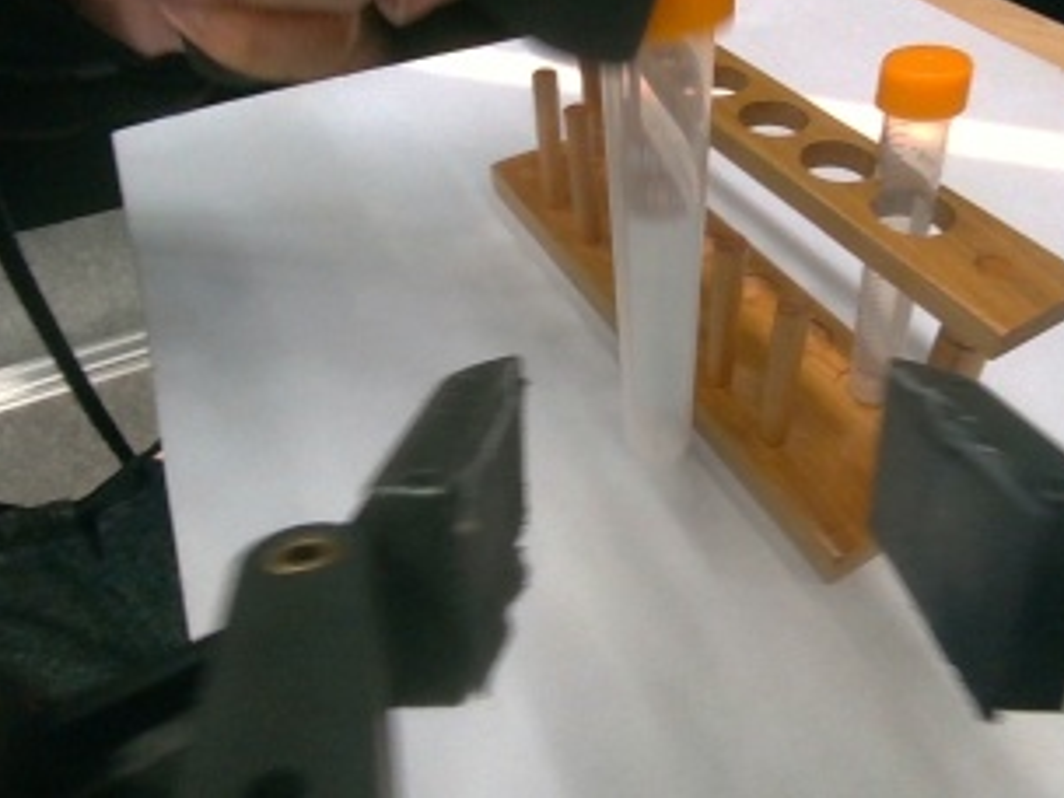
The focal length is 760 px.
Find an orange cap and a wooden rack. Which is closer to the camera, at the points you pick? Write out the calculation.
Orange cap: pixel (929, 71), depth ~ 17.6 cm
Wooden rack: pixel (782, 421), depth ~ 23.1 cm
Compare the depths: 17.6 < 23.1
Answer: orange cap
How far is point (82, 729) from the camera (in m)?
0.060
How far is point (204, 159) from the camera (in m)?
0.394
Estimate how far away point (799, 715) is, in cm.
19.8
